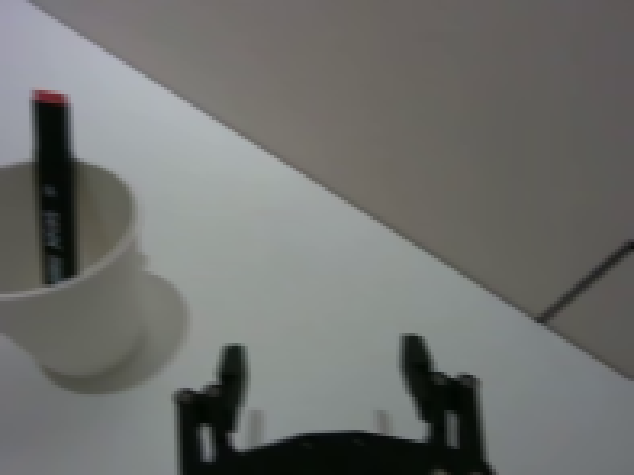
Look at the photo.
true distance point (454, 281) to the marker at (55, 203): 11.6 inches
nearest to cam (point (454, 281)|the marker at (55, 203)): the marker at (55, 203)
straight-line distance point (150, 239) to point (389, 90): 9.2 inches
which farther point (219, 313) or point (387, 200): point (387, 200)
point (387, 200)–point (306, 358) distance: 6.3 inches
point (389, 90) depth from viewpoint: 11.7 inches
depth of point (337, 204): 14.7 inches
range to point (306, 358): 11.4 inches
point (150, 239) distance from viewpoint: 13.3 inches
